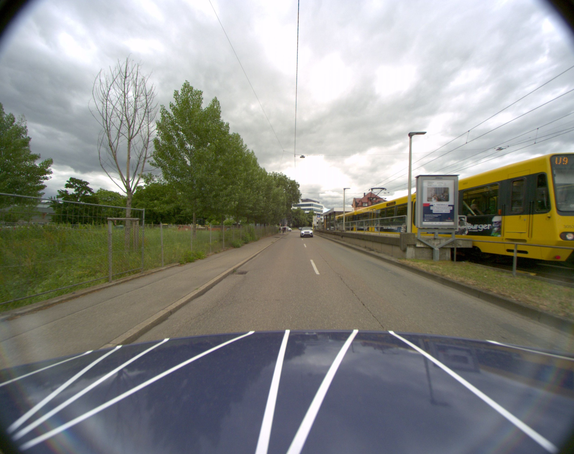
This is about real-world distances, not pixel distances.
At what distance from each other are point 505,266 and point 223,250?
14.0 metres

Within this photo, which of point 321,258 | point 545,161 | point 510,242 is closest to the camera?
point 545,161

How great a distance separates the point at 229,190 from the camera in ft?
40.3

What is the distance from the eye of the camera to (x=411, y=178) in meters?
7.82

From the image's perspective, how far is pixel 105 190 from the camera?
6789 cm

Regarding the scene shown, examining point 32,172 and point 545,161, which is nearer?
point 545,161

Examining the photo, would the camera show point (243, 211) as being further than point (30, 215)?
No

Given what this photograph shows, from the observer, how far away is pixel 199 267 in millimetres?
8377

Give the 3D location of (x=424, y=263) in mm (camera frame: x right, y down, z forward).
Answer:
(5226, 1297, 7707)

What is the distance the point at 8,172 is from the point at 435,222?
26.9 m

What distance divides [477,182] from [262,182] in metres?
19.5

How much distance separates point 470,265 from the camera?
831 cm

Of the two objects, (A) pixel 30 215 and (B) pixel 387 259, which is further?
(A) pixel 30 215

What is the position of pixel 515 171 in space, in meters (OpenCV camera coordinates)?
(7.15, -1.81, 6.35)

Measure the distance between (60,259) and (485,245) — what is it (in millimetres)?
15456

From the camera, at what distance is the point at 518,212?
247 inches

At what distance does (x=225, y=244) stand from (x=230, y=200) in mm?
3217

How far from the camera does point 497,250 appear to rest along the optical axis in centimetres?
684

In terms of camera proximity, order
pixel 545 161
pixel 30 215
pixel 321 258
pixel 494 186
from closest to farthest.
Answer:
pixel 545 161
pixel 494 186
pixel 321 258
pixel 30 215

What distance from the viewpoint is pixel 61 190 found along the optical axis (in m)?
42.9

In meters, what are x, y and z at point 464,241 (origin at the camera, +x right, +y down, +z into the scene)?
(6.78, 0.47, 7.76)

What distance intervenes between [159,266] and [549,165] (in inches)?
502

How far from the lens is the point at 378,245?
10.6 metres
